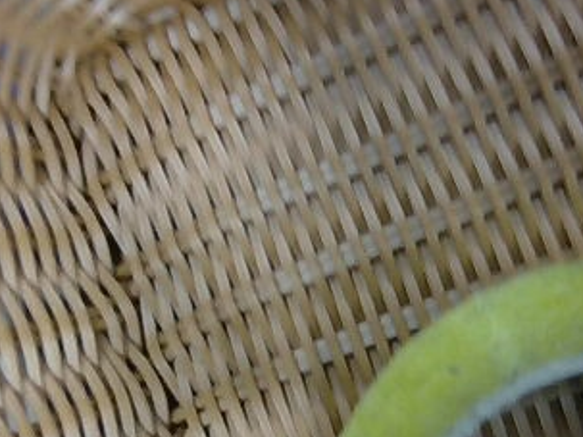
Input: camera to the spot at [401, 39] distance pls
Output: 24.3 centimeters from the camera.
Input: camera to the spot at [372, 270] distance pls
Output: 23.8 centimeters from the camera.
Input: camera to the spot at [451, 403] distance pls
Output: 15.8 centimeters from the camera.
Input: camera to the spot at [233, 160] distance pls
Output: 24.7 centimeters from the camera.
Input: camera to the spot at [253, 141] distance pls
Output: 24.7 centimeters from the camera.
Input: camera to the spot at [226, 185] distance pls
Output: 24.7 centimeters from the camera.
